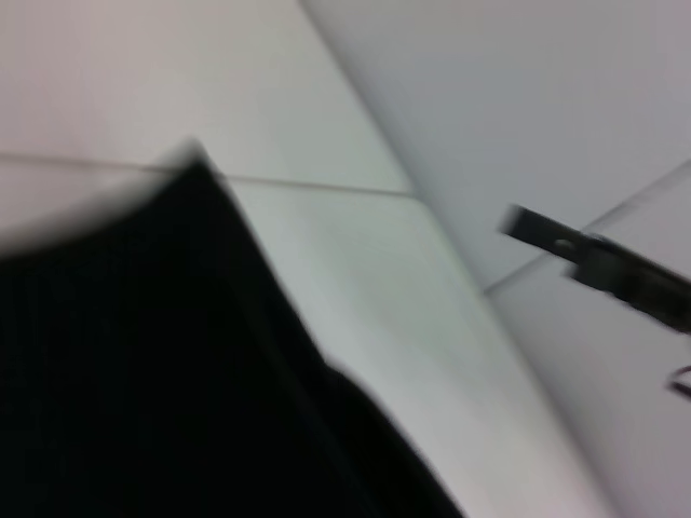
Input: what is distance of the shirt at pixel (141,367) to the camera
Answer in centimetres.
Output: Its depth is about 35.0 cm.
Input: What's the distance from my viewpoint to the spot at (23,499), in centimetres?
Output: That's 26.7 cm.
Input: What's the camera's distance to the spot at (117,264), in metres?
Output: The depth is 0.382 m.
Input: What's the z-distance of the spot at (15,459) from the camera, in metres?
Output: 0.274 m or so.
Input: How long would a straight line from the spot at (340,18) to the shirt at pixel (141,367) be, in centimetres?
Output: That's roughly 66.1 cm.
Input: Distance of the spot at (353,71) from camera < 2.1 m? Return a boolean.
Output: True
